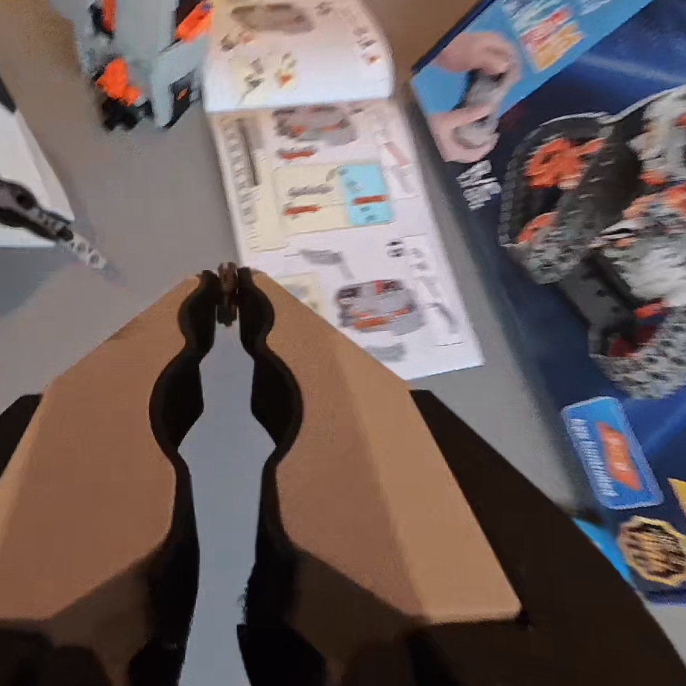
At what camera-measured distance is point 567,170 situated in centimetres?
32.8

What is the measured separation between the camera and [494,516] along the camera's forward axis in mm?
80

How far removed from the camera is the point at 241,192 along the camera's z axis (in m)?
0.343

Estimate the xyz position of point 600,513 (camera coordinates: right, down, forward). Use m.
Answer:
(0.135, 0.092, 0.361)

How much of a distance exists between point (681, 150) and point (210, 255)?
22.8 centimetres

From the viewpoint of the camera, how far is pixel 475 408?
14.08 inches

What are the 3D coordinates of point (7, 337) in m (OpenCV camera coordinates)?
(-0.174, -0.003, 0.285)

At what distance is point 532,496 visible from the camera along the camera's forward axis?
0.084m

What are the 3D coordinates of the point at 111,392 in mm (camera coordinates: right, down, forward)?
(-37, 8, 91)

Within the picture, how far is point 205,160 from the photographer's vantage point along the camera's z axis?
13.84 inches

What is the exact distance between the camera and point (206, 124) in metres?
0.360

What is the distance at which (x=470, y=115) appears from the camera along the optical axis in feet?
1.187

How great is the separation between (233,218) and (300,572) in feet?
0.962

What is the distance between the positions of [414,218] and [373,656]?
13.37 inches

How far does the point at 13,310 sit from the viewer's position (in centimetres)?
29.0
